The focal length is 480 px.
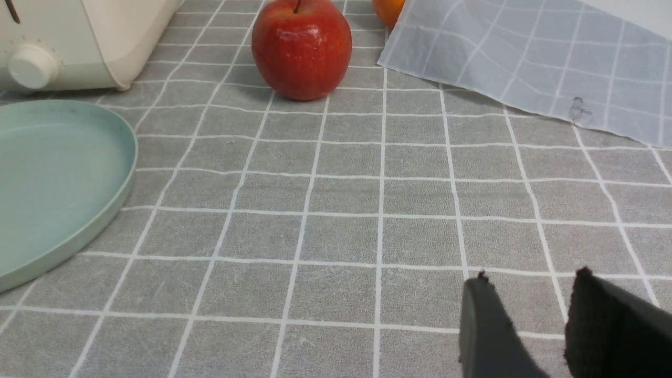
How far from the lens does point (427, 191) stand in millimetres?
318

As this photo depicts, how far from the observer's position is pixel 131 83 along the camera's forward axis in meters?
0.410

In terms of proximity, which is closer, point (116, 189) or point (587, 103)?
point (116, 189)

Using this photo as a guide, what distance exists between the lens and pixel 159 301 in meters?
0.260

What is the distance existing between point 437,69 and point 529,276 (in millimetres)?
219

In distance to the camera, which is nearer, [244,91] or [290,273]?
[290,273]

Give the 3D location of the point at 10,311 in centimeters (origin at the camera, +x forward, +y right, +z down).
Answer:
(25.7, -18.1, 6.1)

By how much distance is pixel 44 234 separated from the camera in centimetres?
29.4

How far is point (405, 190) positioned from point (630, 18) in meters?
0.338

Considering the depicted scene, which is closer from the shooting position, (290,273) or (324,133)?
(290,273)

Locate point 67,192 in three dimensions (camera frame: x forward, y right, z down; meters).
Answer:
(0.323, -0.188, -0.004)

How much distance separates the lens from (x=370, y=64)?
44.9cm

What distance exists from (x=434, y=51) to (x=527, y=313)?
25.7 centimetres

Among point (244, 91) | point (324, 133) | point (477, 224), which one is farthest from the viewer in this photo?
point (244, 91)

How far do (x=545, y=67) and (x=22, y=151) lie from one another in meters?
0.435

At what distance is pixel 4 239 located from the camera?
0.293 metres

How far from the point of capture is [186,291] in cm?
26.4

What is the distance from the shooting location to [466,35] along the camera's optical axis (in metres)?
0.413

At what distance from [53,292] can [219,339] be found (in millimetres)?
103

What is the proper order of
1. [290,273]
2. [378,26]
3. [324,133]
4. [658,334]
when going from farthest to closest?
1. [378,26]
2. [324,133]
3. [290,273]
4. [658,334]

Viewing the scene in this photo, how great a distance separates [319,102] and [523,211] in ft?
0.628

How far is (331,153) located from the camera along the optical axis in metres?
0.351

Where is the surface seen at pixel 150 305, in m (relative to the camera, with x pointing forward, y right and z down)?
(0.258, -0.105, 0.058)
